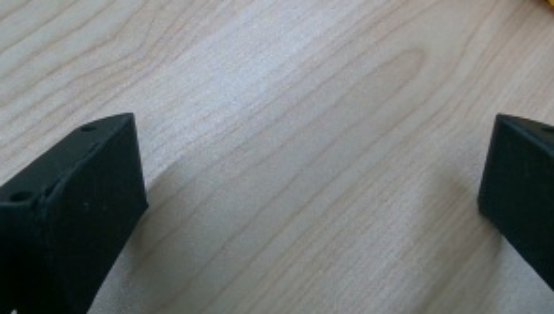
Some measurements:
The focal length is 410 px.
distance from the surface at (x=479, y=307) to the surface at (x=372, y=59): 69 mm
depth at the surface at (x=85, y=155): 66 mm
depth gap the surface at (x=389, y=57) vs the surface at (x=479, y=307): 26 mm
